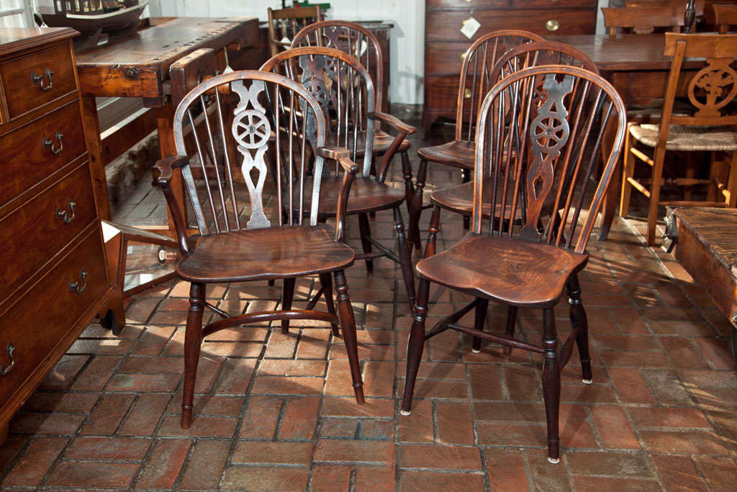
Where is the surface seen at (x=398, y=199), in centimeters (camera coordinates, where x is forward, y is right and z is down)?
(262, 11, -17)

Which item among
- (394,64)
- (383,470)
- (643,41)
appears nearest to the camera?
(383,470)

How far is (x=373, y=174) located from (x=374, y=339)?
81 cm

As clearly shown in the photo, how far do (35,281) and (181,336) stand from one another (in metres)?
0.69

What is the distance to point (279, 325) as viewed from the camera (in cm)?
276

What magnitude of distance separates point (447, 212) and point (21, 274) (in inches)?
94.9

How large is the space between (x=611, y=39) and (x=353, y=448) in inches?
118

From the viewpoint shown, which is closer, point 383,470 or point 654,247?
point 383,470

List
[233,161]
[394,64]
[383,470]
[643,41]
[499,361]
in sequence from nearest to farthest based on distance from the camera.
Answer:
1. [383,470]
2. [499,361]
3. [643,41]
4. [233,161]
5. [394,64]

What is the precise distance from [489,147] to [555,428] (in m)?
1.13

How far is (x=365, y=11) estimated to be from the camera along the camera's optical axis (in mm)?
5840

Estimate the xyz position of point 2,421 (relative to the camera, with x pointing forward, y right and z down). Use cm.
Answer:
(192, -100, 48)

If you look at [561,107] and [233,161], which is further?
[233,161]

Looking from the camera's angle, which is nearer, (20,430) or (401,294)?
(20,430)

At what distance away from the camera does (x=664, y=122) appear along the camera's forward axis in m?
3.26

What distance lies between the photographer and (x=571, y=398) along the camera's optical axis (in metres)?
2.27

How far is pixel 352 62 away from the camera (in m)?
2.74

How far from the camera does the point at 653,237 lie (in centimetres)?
342

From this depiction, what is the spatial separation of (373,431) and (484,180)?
3.67 ft

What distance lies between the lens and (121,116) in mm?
4691

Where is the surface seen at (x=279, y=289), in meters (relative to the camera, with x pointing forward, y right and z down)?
(3.04, -0.38, 0.19)

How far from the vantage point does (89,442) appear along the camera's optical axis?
2.08m

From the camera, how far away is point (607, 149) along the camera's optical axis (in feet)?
11.6
